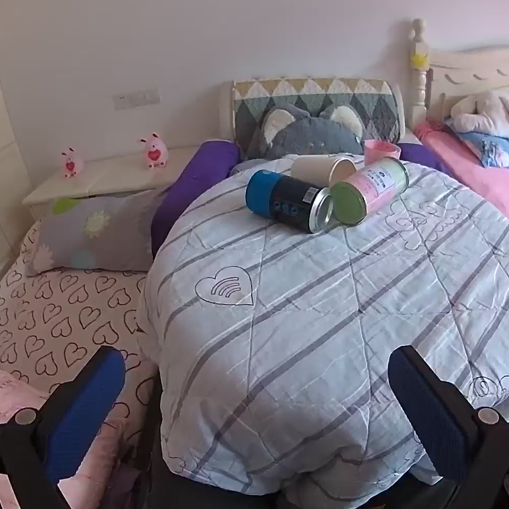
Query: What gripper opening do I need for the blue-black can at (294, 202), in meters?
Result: ~0.062 meters.
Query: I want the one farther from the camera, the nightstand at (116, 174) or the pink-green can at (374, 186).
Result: The nightstand.
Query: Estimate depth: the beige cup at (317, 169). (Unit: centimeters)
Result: ~46.8 centimeters.
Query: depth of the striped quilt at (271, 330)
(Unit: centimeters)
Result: ~30.4 centimeters.
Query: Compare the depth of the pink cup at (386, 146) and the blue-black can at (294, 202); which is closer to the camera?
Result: The blue-black can.
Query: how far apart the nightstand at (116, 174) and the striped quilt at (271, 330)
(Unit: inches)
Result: ~52.8 inches.
